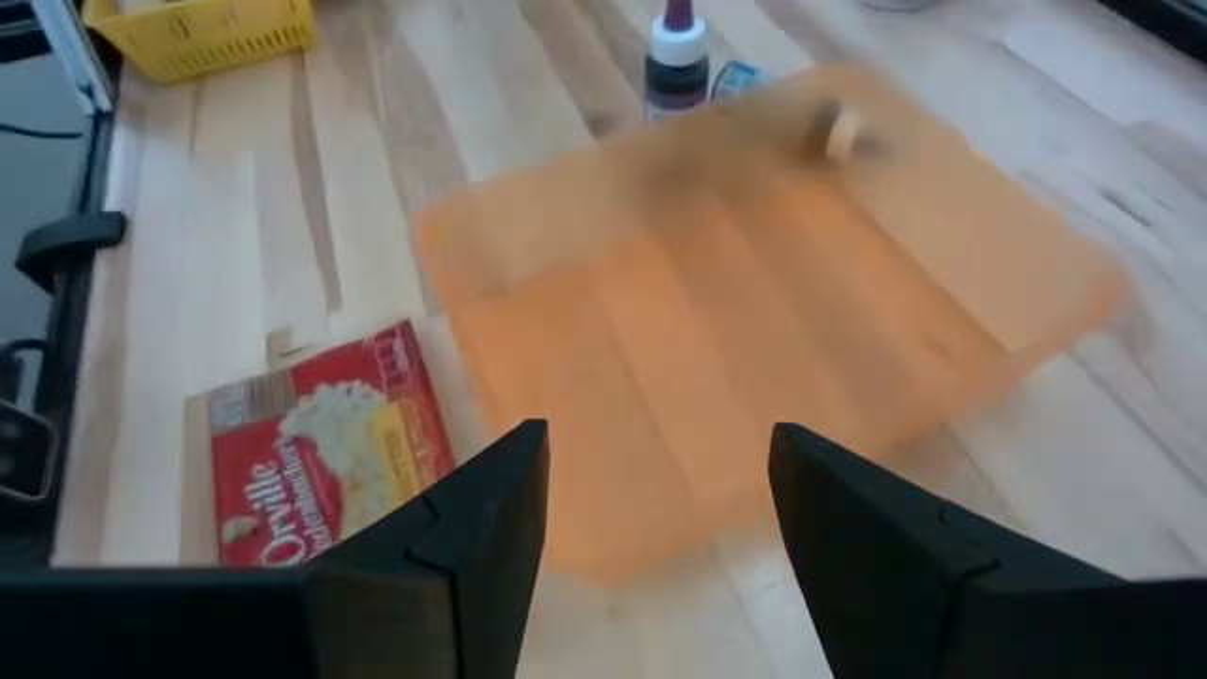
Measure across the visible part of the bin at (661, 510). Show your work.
Actual size ≈ 26.9 cm
Opposite edges: (484, 413), (1037, 196)
Size in the image = sqrt((1037 - 484)^2 + (413 - 196)^2) = 594 px
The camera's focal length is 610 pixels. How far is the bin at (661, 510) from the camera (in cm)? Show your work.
Distance = focal length * actual size / size in the image = 610 * 26.9 / 594 = 27.6 cm
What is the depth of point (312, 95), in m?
0.46
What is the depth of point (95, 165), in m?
0.43
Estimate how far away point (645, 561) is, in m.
0.26
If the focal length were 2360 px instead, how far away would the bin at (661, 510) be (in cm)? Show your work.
Distance = focal length * actual size / size in the image = 2360 * 26.9 / 594 = 106.9 cm
